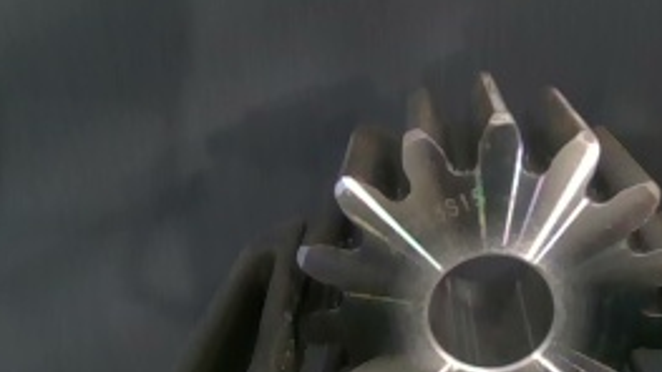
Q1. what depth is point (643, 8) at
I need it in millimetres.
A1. 152 millimetres

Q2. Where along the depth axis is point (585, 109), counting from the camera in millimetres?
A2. 161 millimetres

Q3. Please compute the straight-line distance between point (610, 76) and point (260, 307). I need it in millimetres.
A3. 93 millimetres

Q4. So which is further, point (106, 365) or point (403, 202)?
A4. point (106, 365)

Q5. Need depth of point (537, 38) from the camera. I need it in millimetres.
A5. 157 millimetres

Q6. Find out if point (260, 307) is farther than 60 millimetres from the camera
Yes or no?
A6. yes

